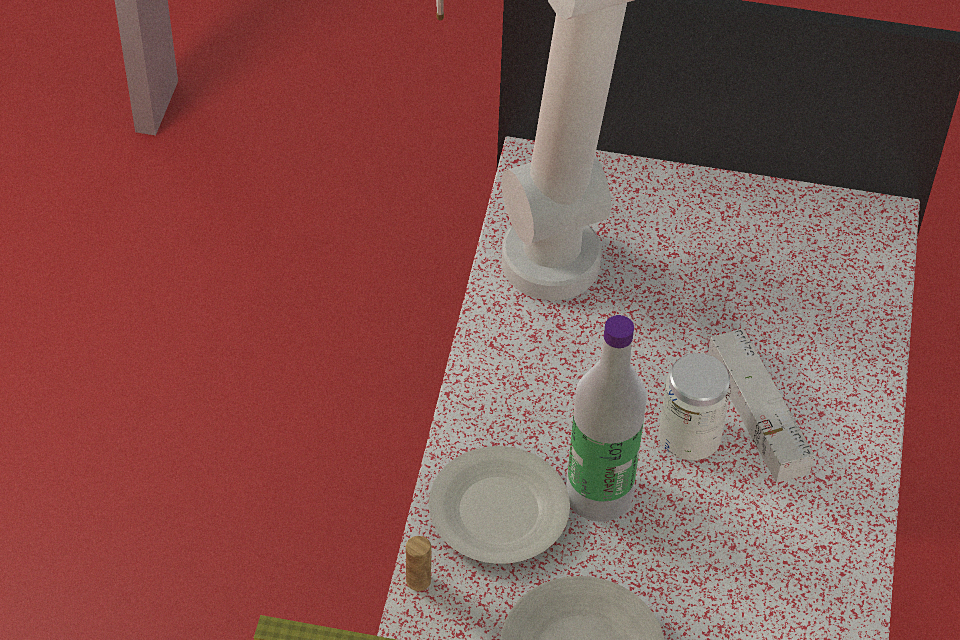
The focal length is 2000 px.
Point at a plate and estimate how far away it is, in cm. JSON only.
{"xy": [499, 504], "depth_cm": 225.7}
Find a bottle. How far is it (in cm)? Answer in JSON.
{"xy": [607, 429], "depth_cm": 211.5}
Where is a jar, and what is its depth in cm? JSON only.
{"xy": [694, 406], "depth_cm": 222.8}
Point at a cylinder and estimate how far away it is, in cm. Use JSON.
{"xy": [418, 563], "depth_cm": 214.3}
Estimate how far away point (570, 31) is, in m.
2.095
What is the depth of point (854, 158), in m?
2.541
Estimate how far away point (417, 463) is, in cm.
323.3
